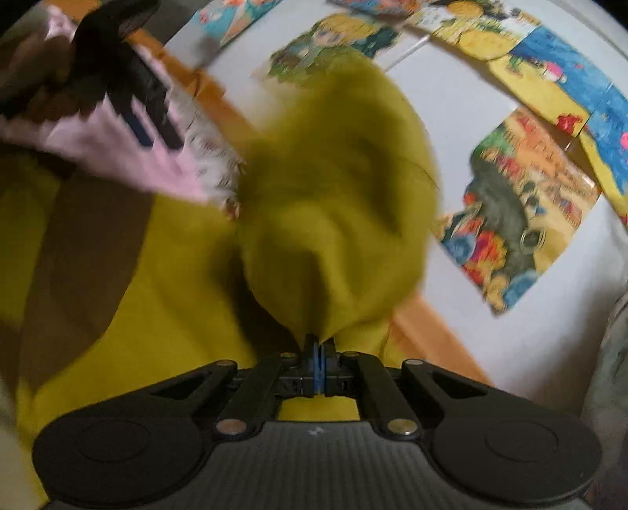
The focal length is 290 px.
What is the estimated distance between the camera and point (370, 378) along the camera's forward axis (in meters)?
0.080

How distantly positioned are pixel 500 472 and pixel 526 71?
775 mm

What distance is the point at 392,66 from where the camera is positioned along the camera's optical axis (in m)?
0.525

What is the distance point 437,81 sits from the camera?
0.492 metres

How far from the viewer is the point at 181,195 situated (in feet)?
1.339

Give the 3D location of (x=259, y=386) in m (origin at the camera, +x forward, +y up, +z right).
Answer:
(0.075, -0.032, -0.016)

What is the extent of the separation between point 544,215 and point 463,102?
282 millimetres

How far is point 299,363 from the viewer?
10.3 cm

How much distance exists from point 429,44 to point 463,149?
1.021ft

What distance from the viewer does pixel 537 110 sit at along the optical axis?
0.407m

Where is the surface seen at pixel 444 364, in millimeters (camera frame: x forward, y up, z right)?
(399, -141, 196)

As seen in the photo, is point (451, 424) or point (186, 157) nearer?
point (451, 424)

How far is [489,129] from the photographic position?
17.91 inches

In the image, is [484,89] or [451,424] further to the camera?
[484,89]

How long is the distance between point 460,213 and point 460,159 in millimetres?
110

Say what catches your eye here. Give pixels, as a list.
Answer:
- olive-green garment (338, 204)

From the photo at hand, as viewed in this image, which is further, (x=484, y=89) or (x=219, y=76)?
(x=219, y=76)

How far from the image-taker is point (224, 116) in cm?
56.8
